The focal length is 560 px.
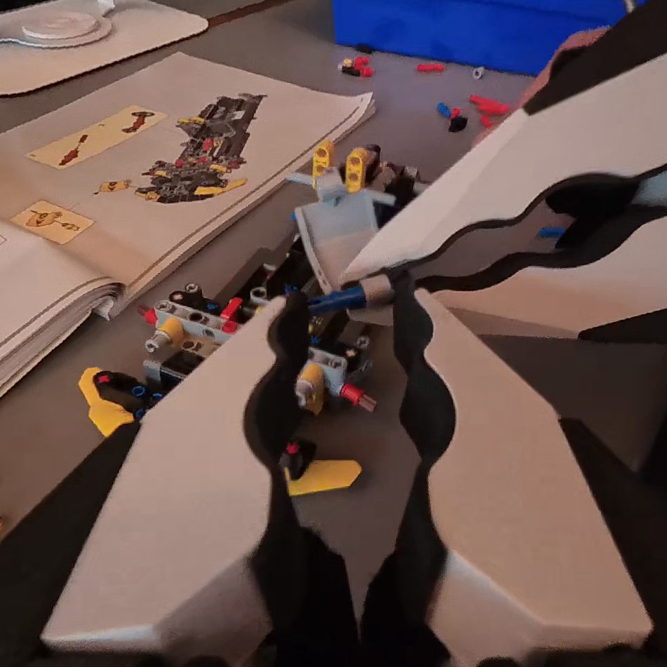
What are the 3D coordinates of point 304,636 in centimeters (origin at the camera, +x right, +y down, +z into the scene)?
(-0.9, 9.6, 17.2)

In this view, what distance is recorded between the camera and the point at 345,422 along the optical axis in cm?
23.3

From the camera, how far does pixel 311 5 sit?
622 millimetres

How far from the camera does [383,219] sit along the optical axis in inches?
7.14

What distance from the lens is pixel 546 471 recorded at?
8.3 centimetres

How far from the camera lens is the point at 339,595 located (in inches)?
7.12

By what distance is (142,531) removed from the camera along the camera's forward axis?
0.07m

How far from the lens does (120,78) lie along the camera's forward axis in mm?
482

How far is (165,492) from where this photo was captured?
0.08m

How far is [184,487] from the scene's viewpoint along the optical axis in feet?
0.27
